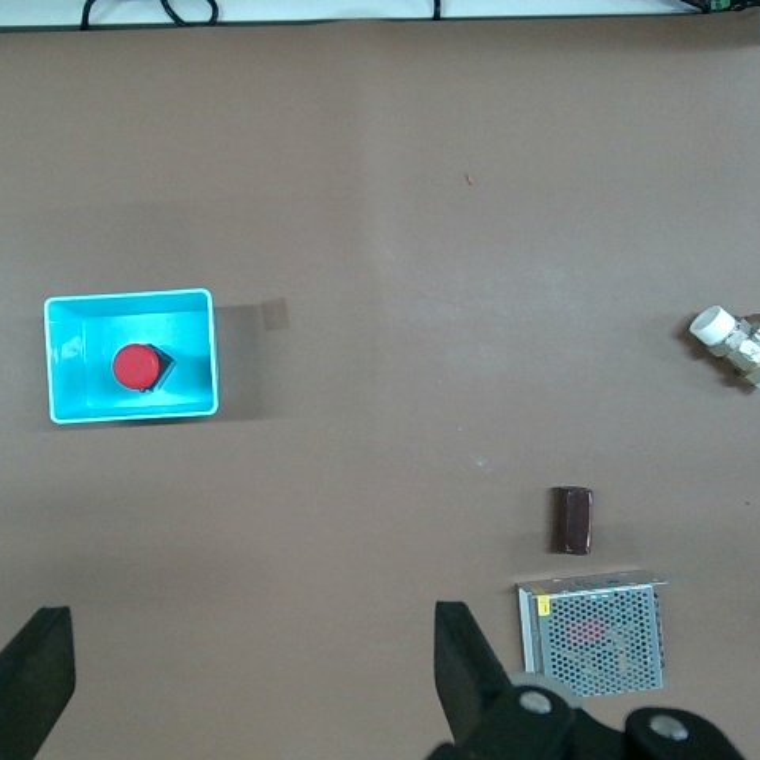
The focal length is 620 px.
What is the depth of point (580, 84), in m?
0.59
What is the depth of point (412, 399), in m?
0.60
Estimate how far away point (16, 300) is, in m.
0.59
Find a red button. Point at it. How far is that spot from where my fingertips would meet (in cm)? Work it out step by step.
Where the fingertips would meet: pixel (257, 618), depth ≈ 16.4 cm
Red button: pixel (138, 363), depth ≈ 51.8 cm
Ahead = object depth − fingertip depth = 51.8 − 16.4 = 35.4 cm
Right of the fingertips ≈ -12.3 cm
Down from the fingertips ≈ -8.2 cm
Straight-line distance = √(ahead² + right² + down²) = √(35.4² + (-12.3)² + (-8.2)²) = 38.4 cm
